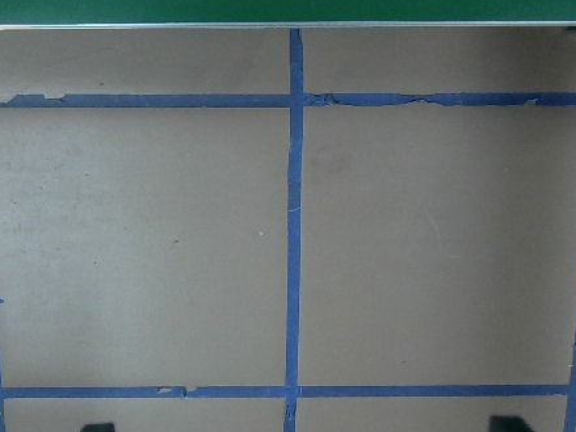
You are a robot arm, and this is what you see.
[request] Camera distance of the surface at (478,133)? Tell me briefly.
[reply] About 0.476 meters from the camera.
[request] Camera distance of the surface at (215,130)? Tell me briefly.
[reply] About 0.463 meters from the camera.
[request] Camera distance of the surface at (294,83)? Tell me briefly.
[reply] About 0.459 meters from the camera.
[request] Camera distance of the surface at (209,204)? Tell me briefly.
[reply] About 0.474 meters from the camera.
